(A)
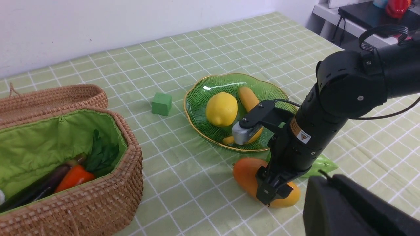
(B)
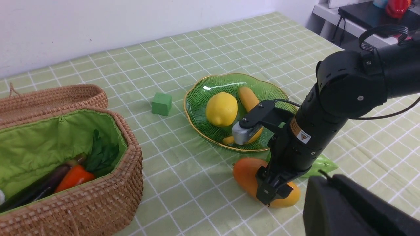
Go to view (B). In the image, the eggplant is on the left.
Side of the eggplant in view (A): left.
